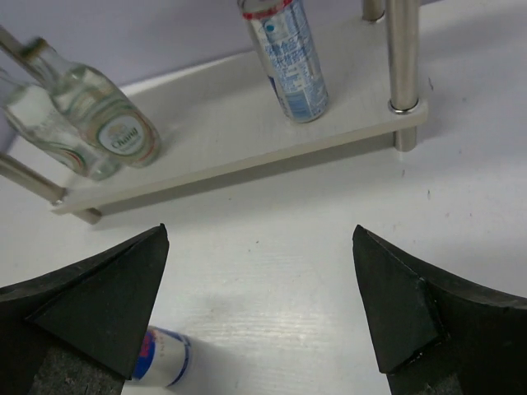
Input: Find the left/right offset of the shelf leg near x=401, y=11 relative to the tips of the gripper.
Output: 10.1cm right
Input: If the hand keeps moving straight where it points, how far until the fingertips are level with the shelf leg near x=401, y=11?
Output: approx. 17.6cm
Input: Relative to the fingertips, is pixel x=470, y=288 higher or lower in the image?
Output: lower
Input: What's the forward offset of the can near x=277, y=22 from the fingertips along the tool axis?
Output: approx. 19.3cm
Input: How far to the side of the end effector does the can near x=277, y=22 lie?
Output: 0.9cm right
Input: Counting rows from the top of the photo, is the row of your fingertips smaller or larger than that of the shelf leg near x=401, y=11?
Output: larger
